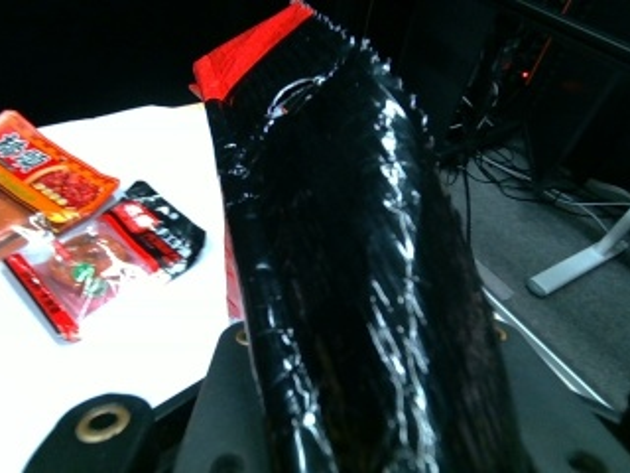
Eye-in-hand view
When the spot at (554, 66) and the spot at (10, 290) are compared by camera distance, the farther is the spot at (554, 66).
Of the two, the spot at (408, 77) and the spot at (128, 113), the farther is the spot at (408, 77).
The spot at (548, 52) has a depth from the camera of one hundred seventy-three centimetres.
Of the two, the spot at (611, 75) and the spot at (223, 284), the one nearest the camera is the spot at (223, 284).
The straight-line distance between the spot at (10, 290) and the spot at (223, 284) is eighteen centimetres.
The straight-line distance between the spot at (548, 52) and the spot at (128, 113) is one hundred seventy-six centimetres.
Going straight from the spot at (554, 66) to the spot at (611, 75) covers fifty-two centimetres.
